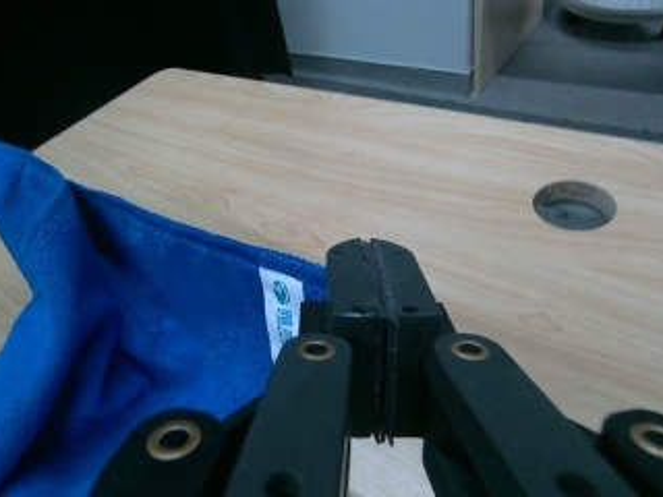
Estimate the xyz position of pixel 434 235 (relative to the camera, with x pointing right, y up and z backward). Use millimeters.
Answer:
(69, 9, -306)

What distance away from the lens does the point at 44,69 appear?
4.065ft

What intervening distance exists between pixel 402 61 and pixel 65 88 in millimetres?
1087

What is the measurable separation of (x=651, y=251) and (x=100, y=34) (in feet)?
4.973

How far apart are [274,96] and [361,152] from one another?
0.162 metres

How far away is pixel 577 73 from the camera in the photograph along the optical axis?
1.461 meters

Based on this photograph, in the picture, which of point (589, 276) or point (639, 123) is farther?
point (639, 123)

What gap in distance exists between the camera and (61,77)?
1282mm

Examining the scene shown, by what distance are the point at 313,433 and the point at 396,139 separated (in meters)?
0.362

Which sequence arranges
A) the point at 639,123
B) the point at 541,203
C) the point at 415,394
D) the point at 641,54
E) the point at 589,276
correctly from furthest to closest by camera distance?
1. the point at 641,54
2. the point at 639,123
3. the point at 541,203
4. the point at 589,276
5. the point at 415,394

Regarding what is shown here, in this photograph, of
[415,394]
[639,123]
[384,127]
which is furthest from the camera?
[639,123]

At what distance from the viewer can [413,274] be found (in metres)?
0.094

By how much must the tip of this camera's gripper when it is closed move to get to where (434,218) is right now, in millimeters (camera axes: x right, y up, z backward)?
(64, 27, -204)

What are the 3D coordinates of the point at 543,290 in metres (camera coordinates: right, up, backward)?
(0.122, -0.024, -0.259)

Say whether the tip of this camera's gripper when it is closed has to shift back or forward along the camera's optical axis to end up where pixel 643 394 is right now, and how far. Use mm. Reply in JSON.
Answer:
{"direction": "forward", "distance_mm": 98}

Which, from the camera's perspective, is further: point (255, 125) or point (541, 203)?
point (255, 125)

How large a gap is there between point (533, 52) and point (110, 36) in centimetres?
141.5

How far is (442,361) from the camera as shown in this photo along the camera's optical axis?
0.068 m

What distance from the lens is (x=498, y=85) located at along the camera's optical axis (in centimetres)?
151.0

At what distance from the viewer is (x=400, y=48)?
1560 millimetres

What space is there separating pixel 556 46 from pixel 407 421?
187.1 cm

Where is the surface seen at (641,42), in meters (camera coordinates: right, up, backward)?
(1.034, 0.688, -1.502)

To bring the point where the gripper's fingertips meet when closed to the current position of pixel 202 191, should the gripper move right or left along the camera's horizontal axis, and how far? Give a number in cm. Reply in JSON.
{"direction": "left", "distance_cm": 12.1}

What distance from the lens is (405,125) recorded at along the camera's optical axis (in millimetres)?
403

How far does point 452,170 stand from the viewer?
1.139 ft

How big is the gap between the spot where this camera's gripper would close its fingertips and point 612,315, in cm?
19.3

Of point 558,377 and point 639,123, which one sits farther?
point 639,123
